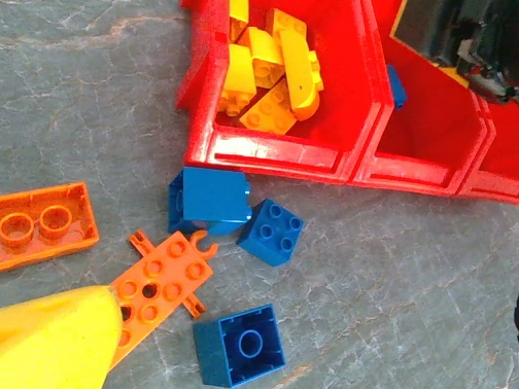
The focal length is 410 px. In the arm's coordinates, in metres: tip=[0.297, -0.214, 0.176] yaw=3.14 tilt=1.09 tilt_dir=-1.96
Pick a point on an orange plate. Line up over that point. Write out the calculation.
Orange plate: at (43, 223)
Spot straight below the gripper: (139, 347)
Gap right in the picture: about -0.060 m
Gap up in the picture: about 0.050 m
Picture right, in the arm's axes = (cos(yaw), sin(yaw)) = (cos(3.14), sin(3.14)) = (-1.000, 0.002)
Picture up, in the arm's axes = (-sin(yaw), cos(yaw)) = (-0.002, -1.000)
Move = gap right * picture right + gap up * picture up = -0.060 * (-1.000, 0.002) + 0.050 * (-0.002, -1.000) = (0.060, -0.050) m
New position = tip + move = (0.297, -0.214) + (0.060, -0.050) = (0.357, -0.264) m
Distance to move = sqrt(0.060^2 + (-0.050)^2) = 0.078 m
Lined up before moving (within 0.02 m)? 0.078 >= 0.02, so no
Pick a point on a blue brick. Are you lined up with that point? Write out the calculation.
Blue brick: at (238, 345)
Spot straight below the gripper: (139, 347)
Gap right in the picture: about 0.037 m
Gap up in the picture: about 0.000 m
Picture right, in the arm's axes = (cos(yaw), sin(yaw)) = (cos(3.14), sin(3.14)) = (-1.000, 0.002)
Picture up, in the arm's axes = (-sin(yaw), cos(yaw)) = (-0.002, -1.000)
Move = gap right * picture right + gap up * picture up = 0.037 * (-1.000, 0.002) + 0.000 * (-0.002, -1.000) = (-0.037, 0.000) m
New position = tip + move = (0.297, -0.214) + (-0.037, 0.000) = (0.260, -0.214) m
Distance to move = sqrt((-0.037)^2 + 0.000^2) = 0.037 m
Lined up (within 0.02 m)? 0.037 >= 0.02, so no
